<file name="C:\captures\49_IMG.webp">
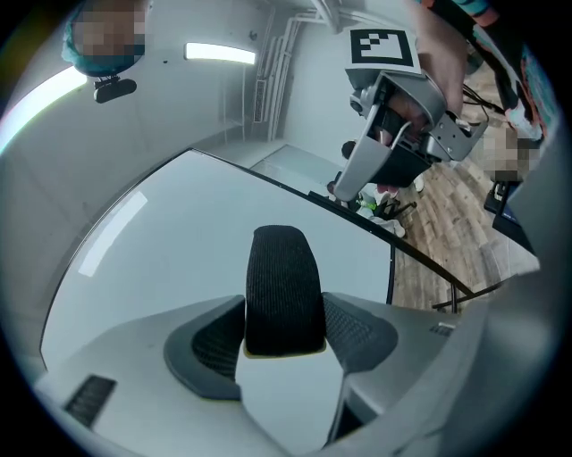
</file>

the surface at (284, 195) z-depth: 395 mm
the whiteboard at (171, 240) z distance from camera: 258 mm
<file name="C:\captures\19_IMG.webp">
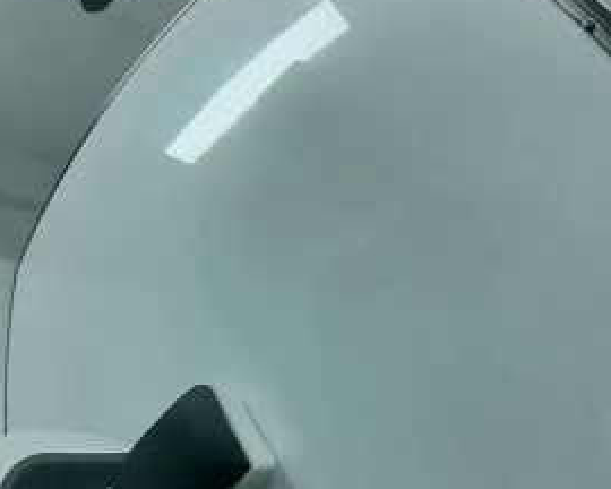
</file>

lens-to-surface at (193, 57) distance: 386 mm
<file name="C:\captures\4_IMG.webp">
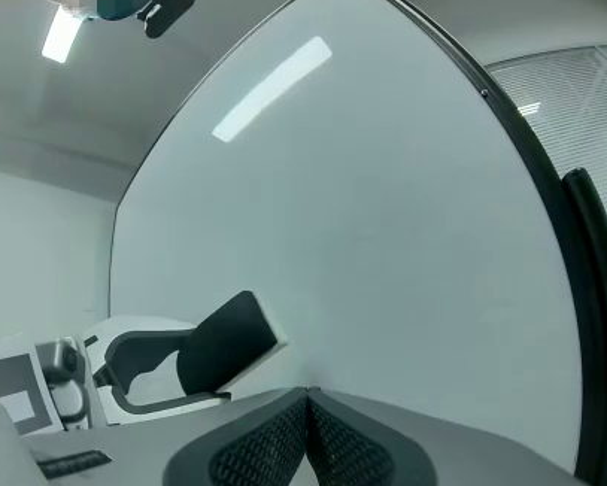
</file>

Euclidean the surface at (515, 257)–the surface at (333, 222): 139 mm
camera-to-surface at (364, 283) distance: 167 mm
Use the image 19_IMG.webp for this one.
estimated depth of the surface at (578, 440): 77 mm
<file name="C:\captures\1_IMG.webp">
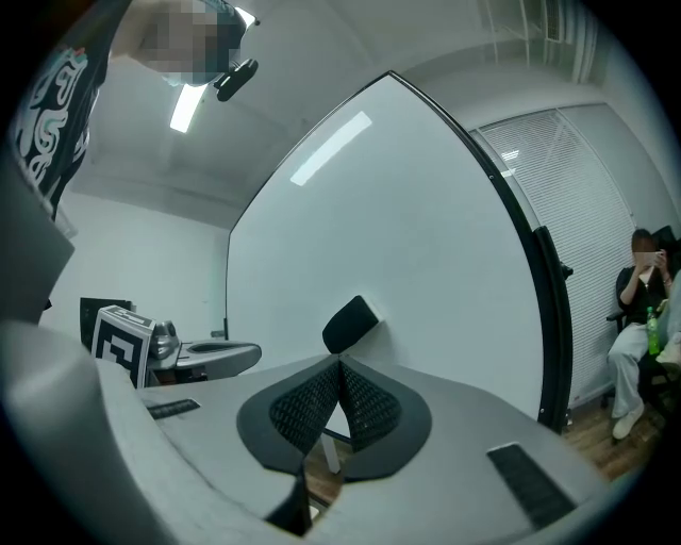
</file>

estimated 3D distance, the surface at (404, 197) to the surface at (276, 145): 2444 mm
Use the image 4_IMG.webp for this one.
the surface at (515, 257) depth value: 111 mm
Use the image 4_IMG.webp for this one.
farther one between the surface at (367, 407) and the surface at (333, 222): the surface at (333, 222)
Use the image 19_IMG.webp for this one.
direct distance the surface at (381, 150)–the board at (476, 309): 92 mm
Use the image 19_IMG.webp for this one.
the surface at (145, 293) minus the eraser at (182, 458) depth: 132 mm
